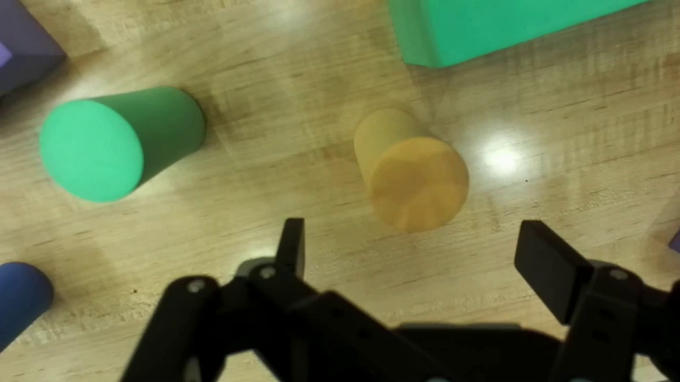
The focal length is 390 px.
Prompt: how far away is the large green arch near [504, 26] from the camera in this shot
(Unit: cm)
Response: 13.0 cm or so.

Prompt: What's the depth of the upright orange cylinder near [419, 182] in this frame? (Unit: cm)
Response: The camera is 14.1 cm from the upright orange cylinder near [419, 182].

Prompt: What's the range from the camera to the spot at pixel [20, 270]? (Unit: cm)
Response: Somewhere near 23.1 cm.

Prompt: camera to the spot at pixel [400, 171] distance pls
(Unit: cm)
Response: Depth: 14.0 cm.

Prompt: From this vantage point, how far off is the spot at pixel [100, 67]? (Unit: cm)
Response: The depth is 20.4 cm.

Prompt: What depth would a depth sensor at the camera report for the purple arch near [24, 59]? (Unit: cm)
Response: Close to 17.5 cm.

